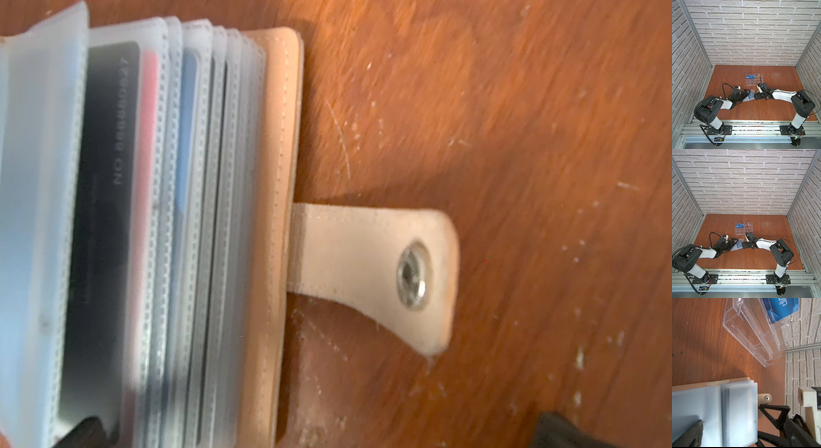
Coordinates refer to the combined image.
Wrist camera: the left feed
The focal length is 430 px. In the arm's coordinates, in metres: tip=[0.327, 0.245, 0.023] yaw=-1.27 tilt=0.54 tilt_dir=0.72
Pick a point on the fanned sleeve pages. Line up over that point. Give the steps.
Fanned sleeve pages: at (190, 233)
Where the gripper would land: (339, 414)
Gap right in the image ~ -0.028 m
Gap up in the image ~ 0.044 m
Image right, in the arm's axes = (cos(yaw), sin(yaw)) = (cos(-1.27), sin(-1.27)) = (0.296, -0.955)
Image up, in the arm's axes = (-sin(yaw), cos(yaw)) = (0.955, 0.296)
Move = gap right * image right + gap up * image up = -0.028 * (0.296, -0.955) + 0.044 * (0.955, 0.296) = (0.034, 0.040) m
Target = tip + move = (0.327, 0.245) + (0.034, 0.040) = (0.361, 0.285) m
Distance to move = sqrt(0.034**2 + 0.040**2) = 0.052 m
Lined up before the move (within 0.02 m)? 0.052 >= 0.02, so no
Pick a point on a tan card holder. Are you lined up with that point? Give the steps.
Tan card holder: at (283, 247)
Where the gripper would land: (339, 414)
Gap right in the image ~ -0.013 m
Gap up in the image ~ 0.040 m
Image right, in the arm's axes = (cos(yaw), sin(yaw)) = (cos(-1.27), sin(-1.27)) = (0.296, -0.955)
Image up, in the arm's axes = (-sin(yaw), cos(yaw)) = (0.955, 0.296)
Move = gap right * image right + gap up * image up = -0.013 * (0.296, -0.955) + 0.040 * (0.955, 0.296) = (0.034, 0.024) m
Target = tip + move = (0.327, 0.245) + (0.034, 0.024) = (0.361, 0.269) m
Distance to move = sqrt(0.034**2 + 0.024**2) = 0.042 m
Lined up (within 0.02 m)? 0.042 >= 0.02, so no
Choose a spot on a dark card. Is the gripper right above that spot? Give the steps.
Dark card: at (102, 219)
Where the gripper would land: (339, 414)
Gap right in the image ~ -0.045 m
Gap up in the image ~ 0.046 m
Image right, in the arm's axes = (cos(yaw), sin(yaw)) = (cos(-1.27), sin(-1.27)) = (0.296, -0.955)
Image up, in the arm's axes = (-sin(yaw), cos(yaw)) = (0.955, 0.296)
Move = gap right * image right + gap up * image up = -0.045 * (0.296, -0.955) + 0.046 * (0.955, 0.296) = (0.031, 0.057) m
Target = tip + move = (0.327, 0.245) + (0.031, 0.057) = (0.358, 0.302) m
Distance to move = sqrt(0.031**2 + 0.057**2) = 0.065 m
Lined up (within 0.02 m)? 0.065 >= 0.02, so no
